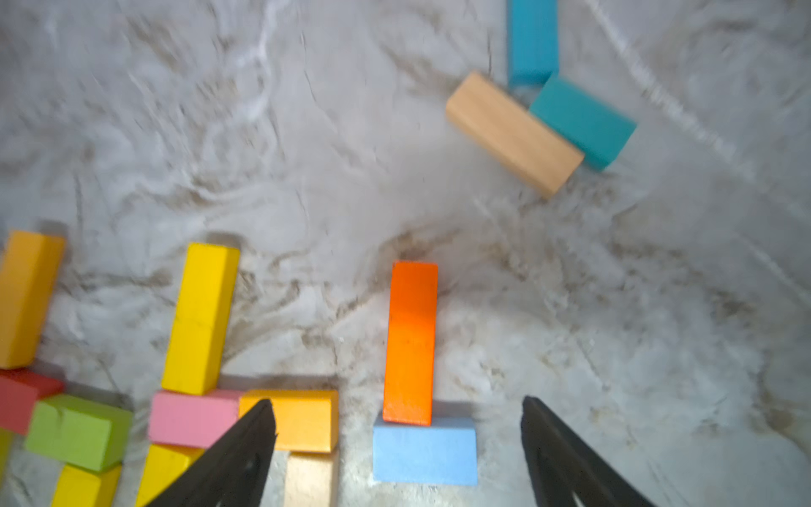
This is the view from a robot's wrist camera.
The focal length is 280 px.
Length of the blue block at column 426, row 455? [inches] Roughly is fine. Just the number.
2

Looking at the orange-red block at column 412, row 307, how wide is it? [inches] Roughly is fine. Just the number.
1

